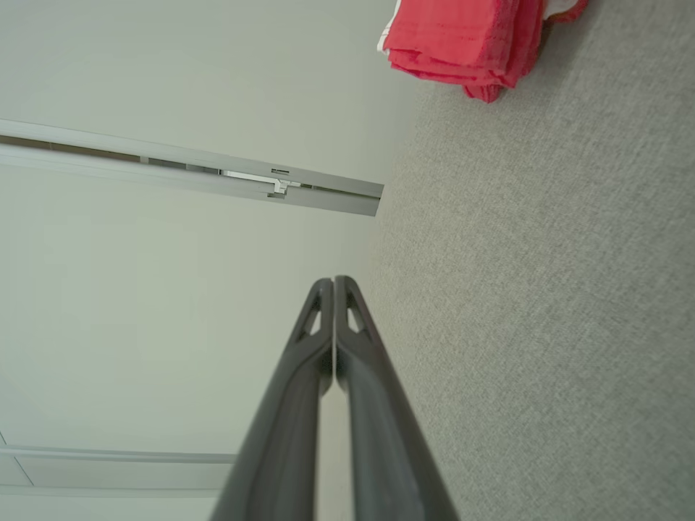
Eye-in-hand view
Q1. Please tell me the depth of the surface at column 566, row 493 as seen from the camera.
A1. 15.6 centimetres

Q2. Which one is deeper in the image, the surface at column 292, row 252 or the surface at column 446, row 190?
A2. The surface at column 292, row 252

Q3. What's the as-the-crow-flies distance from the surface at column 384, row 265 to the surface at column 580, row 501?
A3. 25.5 centimetres

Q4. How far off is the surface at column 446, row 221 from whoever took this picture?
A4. 26.7 centimetres

